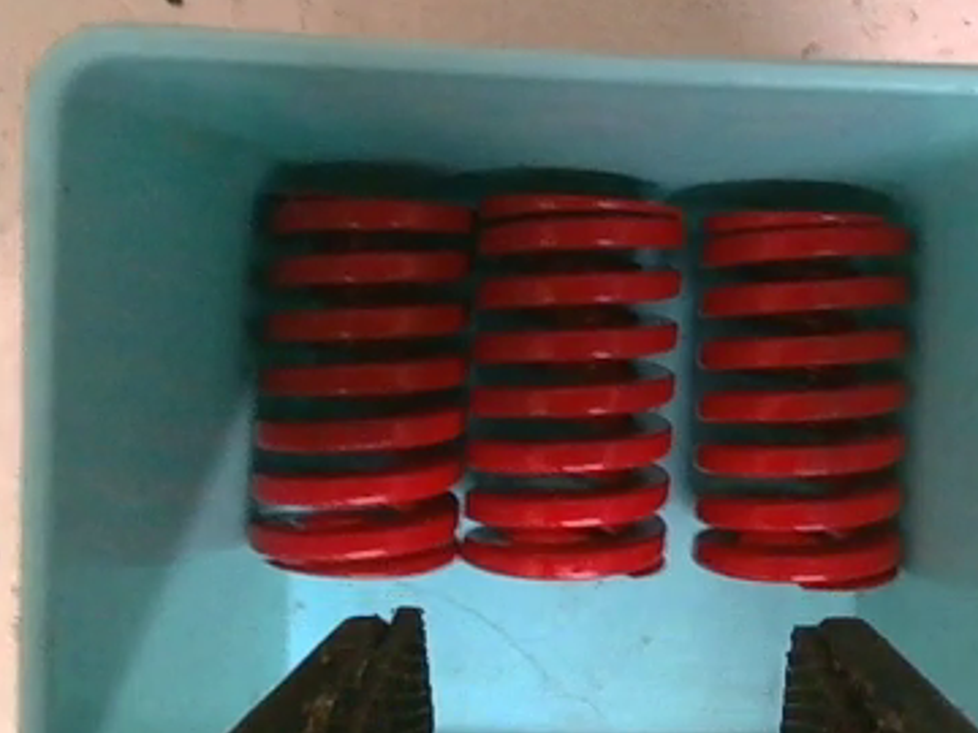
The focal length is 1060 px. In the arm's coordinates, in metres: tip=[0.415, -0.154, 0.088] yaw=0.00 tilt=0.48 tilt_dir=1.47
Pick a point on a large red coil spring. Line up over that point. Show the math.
Large red coil spring: at (362, 318)
Where the gripper would land: (605, 570)
Gap right in the image: about -0.032 m
Gap up in the image: about 0.034 m
Image right, in the arm's axes = (cos(yaw), sin(yaw)) = (cos(0.00), sin(0.00)) = (1.000, 0.000)
Image up, in the arm's axes = (-sin(yaw), cos(yaw)) = (0.000, 1.000)
Move = gap right * image right + gap up * image up = -0.032 * (1.000, 0.000) + 0.034 * (0.000, 1.000) = (-0.032, 0.034) m
Target = tip + move = (0.415, -0.154) + (-0.032, 0.034) = (0.383, -0.120) m
Distance to move = sqrt((-0.032)^2 + 0.034^2) = 0.047 m
Lined up before the move (within 0.02 m)? 0.047 >= 0.02, so no
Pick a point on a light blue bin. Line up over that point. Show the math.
Light blue bin: at (609, 712)
Where the gripper would land: (605, 570)
Gap right in the image: about 0.001 m
Gap up in the image: about -0.029 m
Image right, in the arm's axes = (cos(yaw), sin(yaw)) = (cos(0.00), sin(0.00)) = (1.000, 0.000)
Image up, in the arm's axes = (-sin(yaw), cos(yaw)) = (0.000, 1.000)
Move = gap right * image right + gap up * image up = 0.001 * (1.000, 0.000) + (-0.029) * (0.000, 1.000) = (0.001, -0.029) m
Target = tip + move = (0.415, -0.154) + (0.001, -0.029) = (0.416, -0.183) m
Distance to move = sqrt(0.001^2 + (-0.029)^2) = 0.029 m
Lined up before the move (within 0.02 m)? 0.029 >= 0.02, so no
